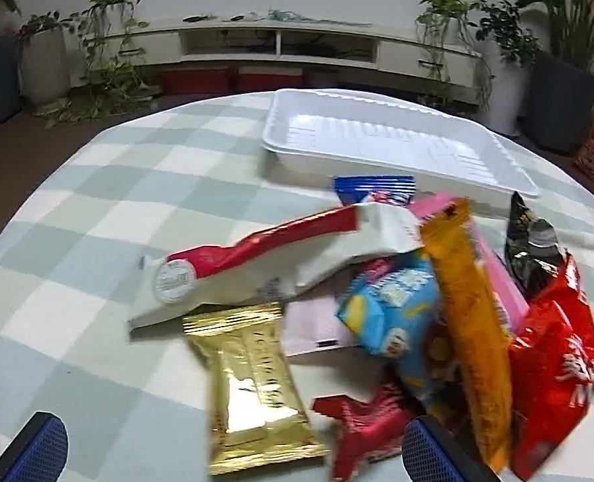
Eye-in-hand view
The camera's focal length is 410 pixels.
How much distance separates the camera from point (x=100, y=215)? Answer in m.
0.31

How much distance separates the camera from point (x=69, y=320)? Answer in m.
0.22

How much distance separates the camera from point (x=71, y=174)? Answer in m.
0.37

How much distance separates the camera from point (x=541, y=149)? Answer in m.
2.05

How much distance separates the camera from point (x=156, y=62)? Answer in m.
1.87

How much distance separates the camera from point (x=249, y=106)? Answer in m.
0.55

Give me the range from the camera to point (x=212, y=438). Answer in m.
0.16

Give me the direct distance from point (x=156, y=62) to point (x=212, y=438). Answer in m.
2.09

